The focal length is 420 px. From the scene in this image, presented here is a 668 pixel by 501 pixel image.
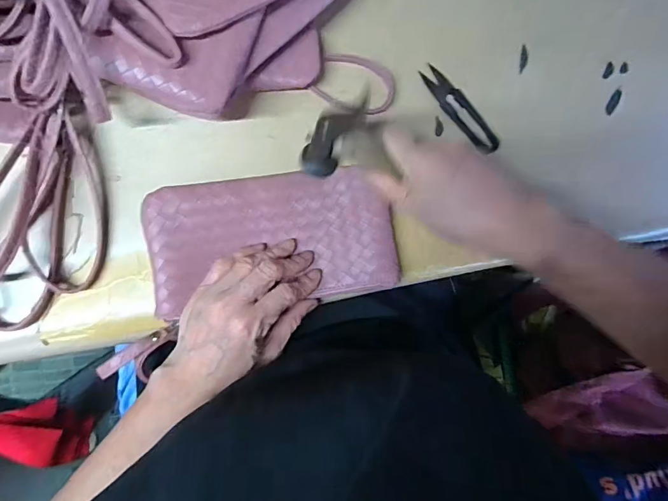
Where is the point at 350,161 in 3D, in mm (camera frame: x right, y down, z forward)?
(15, -81, 382)

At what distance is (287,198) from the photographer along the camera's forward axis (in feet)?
1.210

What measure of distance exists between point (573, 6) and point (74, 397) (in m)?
0.926

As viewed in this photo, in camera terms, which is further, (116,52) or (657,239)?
(657,239)

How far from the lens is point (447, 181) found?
0.312 metres

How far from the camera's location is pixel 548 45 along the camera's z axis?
15.89 inches

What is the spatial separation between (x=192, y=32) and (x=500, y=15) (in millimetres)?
283

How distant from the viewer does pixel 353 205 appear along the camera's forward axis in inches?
14.57

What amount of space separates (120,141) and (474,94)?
0.320 m

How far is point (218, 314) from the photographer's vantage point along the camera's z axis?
314 mm

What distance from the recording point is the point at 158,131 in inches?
14.46

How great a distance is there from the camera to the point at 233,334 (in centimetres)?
30.8

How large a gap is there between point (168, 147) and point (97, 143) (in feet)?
0.186

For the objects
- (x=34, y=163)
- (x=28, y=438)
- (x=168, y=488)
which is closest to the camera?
(x=168, y=488)

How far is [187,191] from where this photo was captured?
0.350 m

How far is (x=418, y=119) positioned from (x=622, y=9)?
0.236 meters

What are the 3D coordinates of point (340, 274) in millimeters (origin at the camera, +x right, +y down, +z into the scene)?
(6, 21, 365)

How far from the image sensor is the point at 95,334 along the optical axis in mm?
353

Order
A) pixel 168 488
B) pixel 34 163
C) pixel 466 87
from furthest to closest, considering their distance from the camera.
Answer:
1. pixel 466 87
2. pixel 34 163
3. pixel 168 488

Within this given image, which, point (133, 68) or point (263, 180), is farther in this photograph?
point (263, 180)

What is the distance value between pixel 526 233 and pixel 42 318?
393 mm

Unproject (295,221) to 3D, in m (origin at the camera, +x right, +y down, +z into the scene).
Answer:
(-0.034, -0.026, 0.371)

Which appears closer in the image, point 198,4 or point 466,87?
point 198,4
